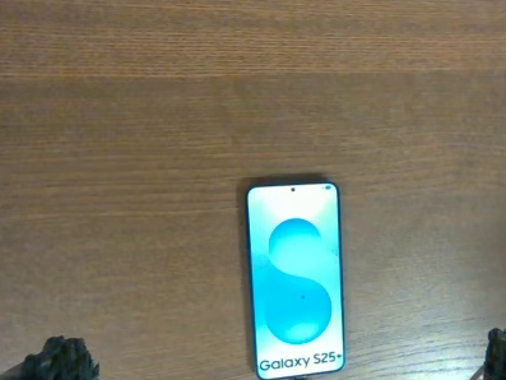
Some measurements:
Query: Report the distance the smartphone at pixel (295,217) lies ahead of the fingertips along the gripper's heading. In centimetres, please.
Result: 22.2
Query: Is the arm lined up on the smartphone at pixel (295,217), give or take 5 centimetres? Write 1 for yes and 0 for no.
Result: 0
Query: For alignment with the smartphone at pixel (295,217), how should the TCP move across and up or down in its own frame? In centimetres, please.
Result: 0.3 right, 7.4 down
